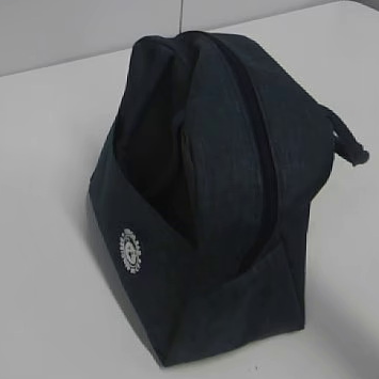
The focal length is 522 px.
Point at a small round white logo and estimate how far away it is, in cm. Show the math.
Position in the image: (130, 249)
Endpoints: (126, 228), (133, 273)
Size in the image = √((133 − 126)² + (273 − 228)²) = 46 px
True size ≈ 3.3 cm
Depth = focal length × true size / size in the image = 522 × 3.3 / 46 = 37.4 cm
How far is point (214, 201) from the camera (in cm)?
31.3
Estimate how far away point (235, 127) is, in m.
0.328
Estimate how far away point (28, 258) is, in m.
0.438
